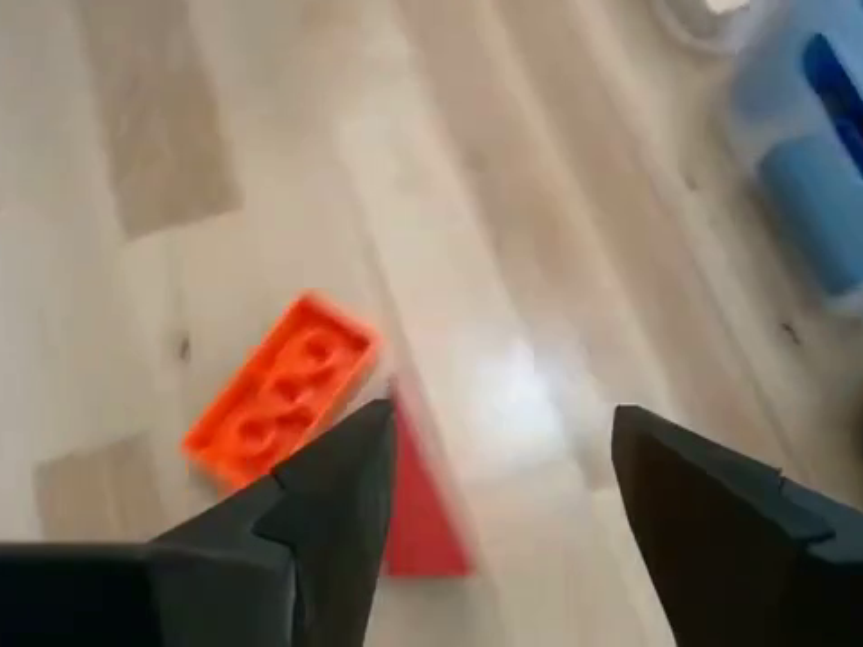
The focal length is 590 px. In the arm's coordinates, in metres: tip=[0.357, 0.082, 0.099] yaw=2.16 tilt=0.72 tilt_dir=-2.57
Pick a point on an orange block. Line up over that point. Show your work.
Orange block: pixel (277, 390)
Spot straight below the gripper: (480, 482)
Gap right in the picture ≈ -0.067 m
Gap up in the picture ≈ 0.026 m
Picture right, in the arm's axes = (cos(yaw), sin(yaw)) = (cos(2.16), sin(2.16)) = (-0.556, 0.831)
Picture up, in the arm's axes = (-sin(yaw), cos(yaw)) = (-0.831, -0.556)
Move = gap right × picture right + gap up × picture up = -0.067 × (-0.556, 0.831) + 0.026 × (-0.831, -0.556) = (0.016, -0.070) m
New position = tip + move = (0.357, 0.082) + (0.016, -0.070) = (0.373, 0.012) m
Length of the move = √(0.016² + (-0.070)²) = 0.072 m
Lined up before the move (within 0.02 m)? 0.072 ≥ 0.02, so no
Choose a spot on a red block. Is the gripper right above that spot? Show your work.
Red block: pixel (419, 522)
Spot straight below the gripper: (480, 482)
Gap right in the picture ≈ -0.019 m
Gap up in the picture ≈ -0.015 m
Picture right, in the arm's axes = (cos(yaw), sin(yaw)) = (cos(2.16), sin(2.16)) = (-0.556, 0.831)
Picture up, in the arm's axes = (-sin(yaw), cos(yaw)) = (-0.831, -0.556)
Move = gap right × picture right + gap up × picture up = -0.019 × (-0.556, 0.831) + (-0.015) × (-0.831, -0.556) = (0.023, -0.007) m
New position = tip + move = (0.357, 0.082) + (0.023, -0.007) = (0.380, 0.075) m
Length of the move = √(0.023² + (-0.007)²) = 0.024 m
Lined up (within 0.02 m)? 0.024 ≥ 0.02, so no
